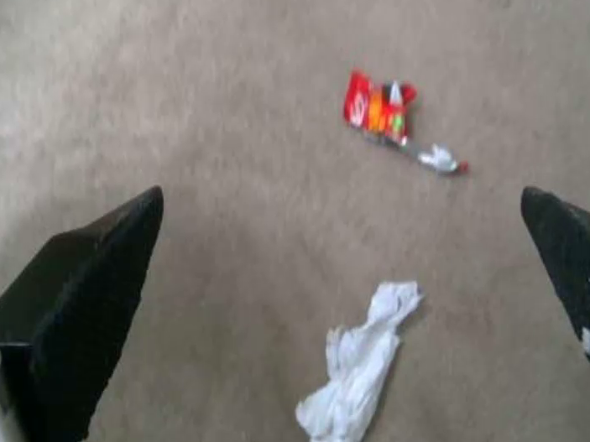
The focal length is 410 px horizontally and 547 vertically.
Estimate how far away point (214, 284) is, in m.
0.32
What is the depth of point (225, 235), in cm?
33.0
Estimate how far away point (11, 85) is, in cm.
50.2
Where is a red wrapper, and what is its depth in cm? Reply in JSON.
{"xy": [383, 114], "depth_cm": 33.7}
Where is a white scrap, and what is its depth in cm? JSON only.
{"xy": [355, 372], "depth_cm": 25.9}
